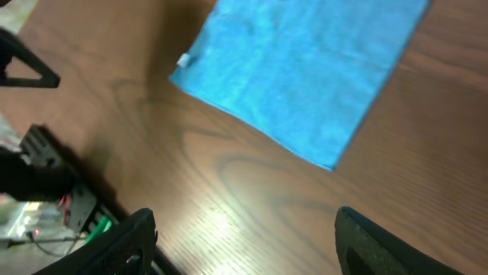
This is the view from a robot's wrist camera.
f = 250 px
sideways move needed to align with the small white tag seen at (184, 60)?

Left 3.9 inches.

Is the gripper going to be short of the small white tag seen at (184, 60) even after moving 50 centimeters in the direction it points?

No.

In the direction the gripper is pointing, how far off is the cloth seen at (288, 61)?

Approximately 11.8 inches.

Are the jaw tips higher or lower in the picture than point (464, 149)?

Lower.

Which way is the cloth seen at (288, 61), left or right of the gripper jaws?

Right.

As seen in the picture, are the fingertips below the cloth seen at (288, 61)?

Yes.

